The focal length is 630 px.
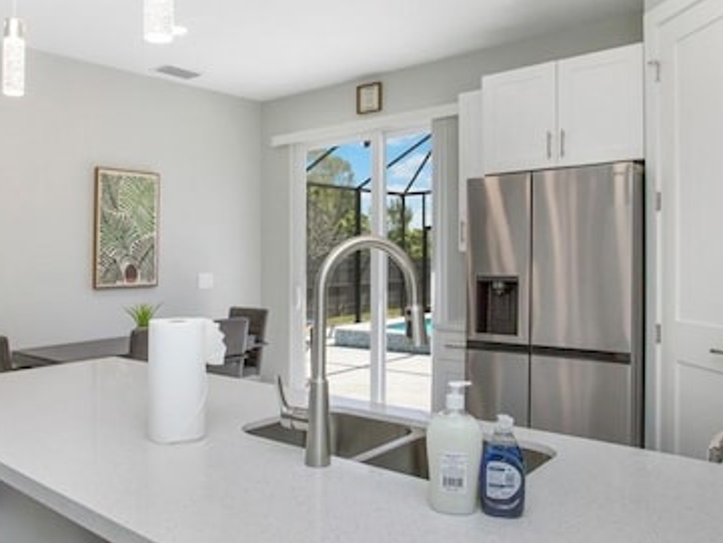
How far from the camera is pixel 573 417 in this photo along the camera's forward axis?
3121 mm

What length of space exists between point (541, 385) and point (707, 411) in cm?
68

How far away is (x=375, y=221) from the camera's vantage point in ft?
16.2

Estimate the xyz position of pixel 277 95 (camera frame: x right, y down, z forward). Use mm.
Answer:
(-728, -1497, 5232)

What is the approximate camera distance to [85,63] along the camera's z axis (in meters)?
4.02

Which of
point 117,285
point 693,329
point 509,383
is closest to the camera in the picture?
point 693,329

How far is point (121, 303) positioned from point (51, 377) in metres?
2.34

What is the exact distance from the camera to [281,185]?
17.6 feet

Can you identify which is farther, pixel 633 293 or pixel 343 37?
pixel 343 37

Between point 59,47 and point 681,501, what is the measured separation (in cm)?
396

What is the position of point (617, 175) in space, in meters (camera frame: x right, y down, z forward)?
(1.11, -0.43, 3.00)

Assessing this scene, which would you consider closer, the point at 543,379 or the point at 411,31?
the point at 543,379

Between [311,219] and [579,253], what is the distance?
8.77ft

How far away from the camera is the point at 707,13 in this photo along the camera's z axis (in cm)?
268

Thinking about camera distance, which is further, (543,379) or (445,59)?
(445,59)

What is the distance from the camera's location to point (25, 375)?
210 centimetres

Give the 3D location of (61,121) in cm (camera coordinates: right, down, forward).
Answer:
(-199, -100, 388)

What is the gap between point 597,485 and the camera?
125cm

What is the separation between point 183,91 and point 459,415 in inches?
169

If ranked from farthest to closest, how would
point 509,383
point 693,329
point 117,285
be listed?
point 117,285 → point 509,383 → point 693,329

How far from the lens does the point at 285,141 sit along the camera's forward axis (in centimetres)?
528

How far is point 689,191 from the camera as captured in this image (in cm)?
280

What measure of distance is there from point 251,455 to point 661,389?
86.3 inches
